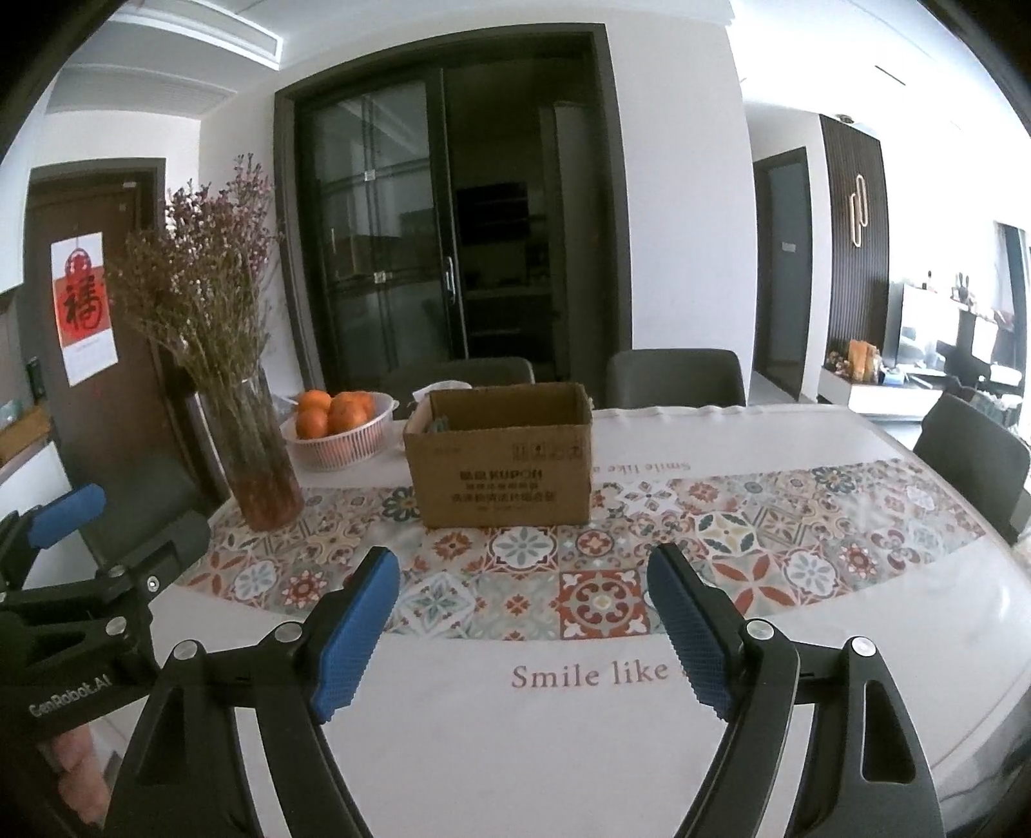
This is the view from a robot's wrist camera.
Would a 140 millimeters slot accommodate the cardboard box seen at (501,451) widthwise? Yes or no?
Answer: No
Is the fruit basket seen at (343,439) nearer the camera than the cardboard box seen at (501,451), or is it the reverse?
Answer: The cardboard box
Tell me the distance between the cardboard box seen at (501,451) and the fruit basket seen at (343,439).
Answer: 378 millimeters
